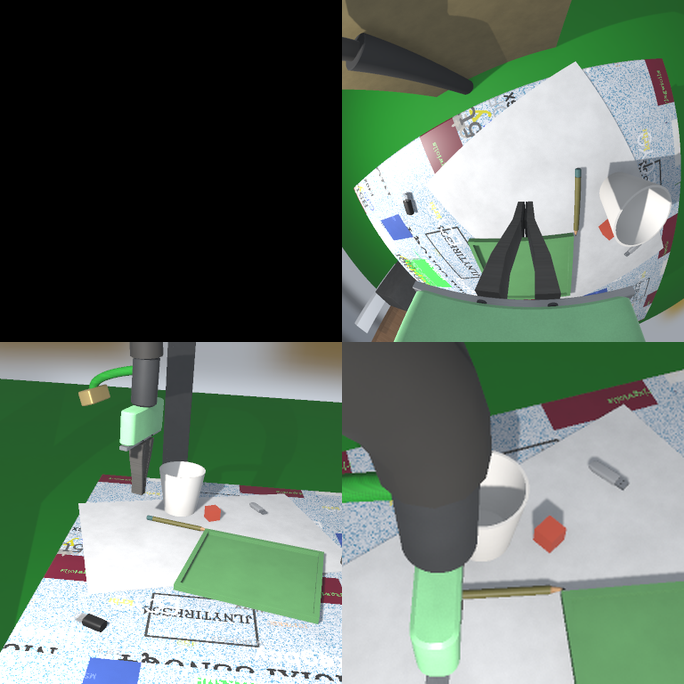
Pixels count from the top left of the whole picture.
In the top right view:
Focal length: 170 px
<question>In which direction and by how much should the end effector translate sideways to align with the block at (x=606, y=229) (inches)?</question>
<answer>5.0 in right.</answer>
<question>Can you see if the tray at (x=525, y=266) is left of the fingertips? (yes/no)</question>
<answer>Yes.</answer>
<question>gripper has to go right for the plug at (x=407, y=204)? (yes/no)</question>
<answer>No.</answer>
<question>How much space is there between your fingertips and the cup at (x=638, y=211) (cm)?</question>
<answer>Approximately 18.0 cm.</answer>
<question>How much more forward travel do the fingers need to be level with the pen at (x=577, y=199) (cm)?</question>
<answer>Approximately 7.7 cm.</answer>
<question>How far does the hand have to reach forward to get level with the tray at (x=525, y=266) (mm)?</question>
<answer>Approximately 77 mm.</answer>
